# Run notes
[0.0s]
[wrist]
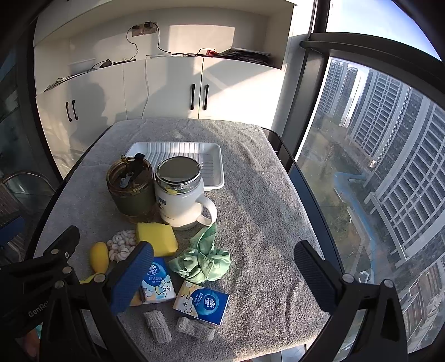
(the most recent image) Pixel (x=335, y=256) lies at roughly 31.3 cm from the camera.
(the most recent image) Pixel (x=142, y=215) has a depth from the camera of 29.1 cm.
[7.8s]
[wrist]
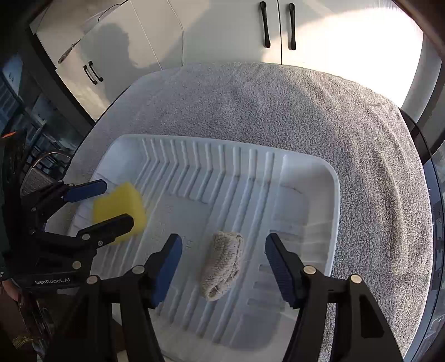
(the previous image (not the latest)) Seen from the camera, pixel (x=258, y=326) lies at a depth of 20.7 cm.
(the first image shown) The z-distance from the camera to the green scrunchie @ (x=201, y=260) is 23.9 cm.
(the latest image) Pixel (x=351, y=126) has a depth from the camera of 17.2 cm.
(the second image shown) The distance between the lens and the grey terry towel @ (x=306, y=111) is 19.7 cm.
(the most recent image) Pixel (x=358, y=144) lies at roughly 16.0 cm from the camera.
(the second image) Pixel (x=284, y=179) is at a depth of 15.4 cm.
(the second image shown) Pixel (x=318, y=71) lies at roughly 29.7 cm from the camera.
